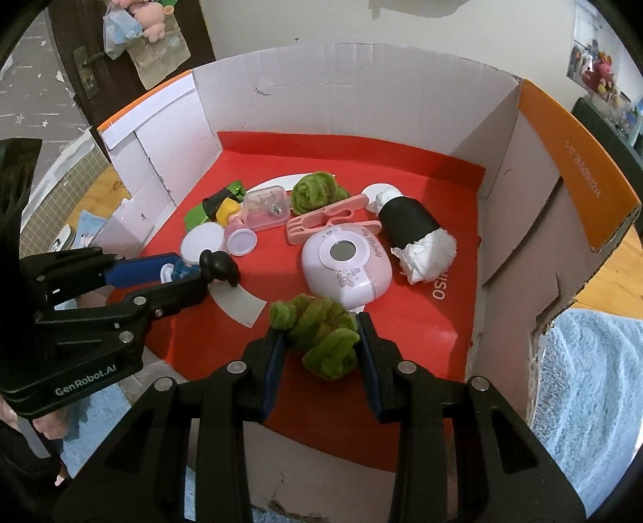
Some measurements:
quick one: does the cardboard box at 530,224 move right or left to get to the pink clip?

Left.

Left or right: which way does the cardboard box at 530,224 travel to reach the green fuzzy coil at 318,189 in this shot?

Left.

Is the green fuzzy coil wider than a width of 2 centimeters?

Yes.

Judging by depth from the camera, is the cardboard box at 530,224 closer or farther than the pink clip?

Closer.

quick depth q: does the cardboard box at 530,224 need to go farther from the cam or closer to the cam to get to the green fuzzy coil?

Farther.

